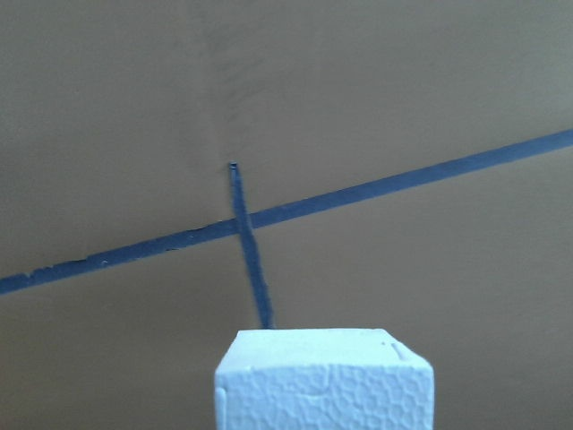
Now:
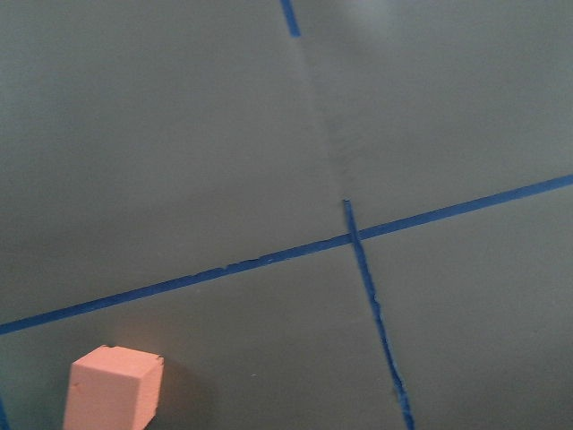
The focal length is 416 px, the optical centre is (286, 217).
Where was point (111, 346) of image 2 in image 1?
out of view
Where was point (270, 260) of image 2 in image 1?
[105, 260]
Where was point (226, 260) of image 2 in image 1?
[31, 258]
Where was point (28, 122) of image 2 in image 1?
out of view
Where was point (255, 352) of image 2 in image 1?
[76, 413]
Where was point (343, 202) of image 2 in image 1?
[228, 166]
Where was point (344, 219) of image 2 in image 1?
[228, 196]
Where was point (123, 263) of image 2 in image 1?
out of view
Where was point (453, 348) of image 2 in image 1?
hidden
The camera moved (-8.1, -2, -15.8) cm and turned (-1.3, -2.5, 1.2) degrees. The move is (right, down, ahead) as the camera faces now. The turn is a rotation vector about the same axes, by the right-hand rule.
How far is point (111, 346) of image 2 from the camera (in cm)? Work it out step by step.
Match in image 1: out of view, so can't triangulate
Depth by eye ≈ 41.7 cm
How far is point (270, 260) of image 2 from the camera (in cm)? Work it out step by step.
Match in image 1: (105, 260)
Lens distortion: small
Corrected for the turn = (105, 260) rotated by (1.3, 2.5, -1.2) degrees = (127, 253)
Disparity in x = 127 - 270 = -143 px
Pixels from centre = 127 - 286 = -159 px
Depth = (focal length * move right - pixels from centre * move ahead) / disparity = (416 * (-8.1) - (-159) * (-15.8)) / (-143) = (-3369.6 - 2512.2) / (-143) = -5881.8 / (-143) = 41.1 cm
